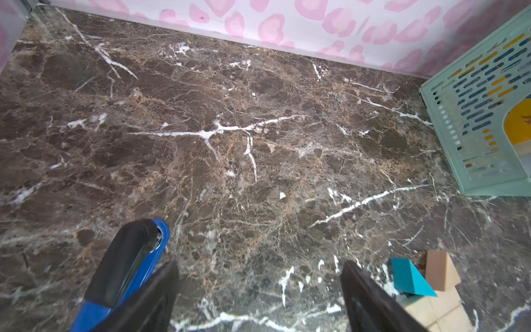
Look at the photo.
how far is the hand from the tan triangle @ x=443, y=278 at the finger tips
(A) 16 cm (B) 34 cm
Answer: (B)
Lateral offset direction of the teal block @ x=410, y=281 relative to the TCP: left or right?
(A) right (B) left
Answer: (A)
Please give the horizontal and the vertical move that line up the jaws with the tan block @ x=445, y=303.
(A) 27 cm right / 20 cm down (B) 27 cm left / 20 cm up (C) 27 cm left / 20 cm down (D) 27 cm right / 20 cm up
Answer: (A)
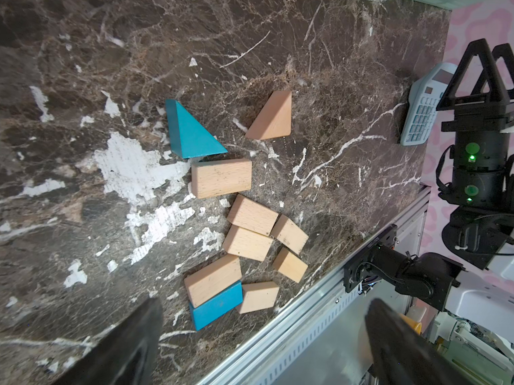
how far is the hand from the tan triangle @ x=272, y=124 at the finger tips
(A) 75 cm (B) 16 cm (C) 35 cm (D) 7 cm
Answer: (B)
Lateral offset direction of the blue rectangle @ x=227, y=300 relative to the TCP: left or right?
(A) right (B) left
Answer: (B)
Please give the horizontal and the vertical move that line up the jaws with the blue triangle @ x=193, y=143.
(A) 5 cm right / 3 cm up (B) 5 cm right / 3 cm down (C) 5 cm left / 3 cm up (D) 5 cm left / 3 cm down
Answer: (C)
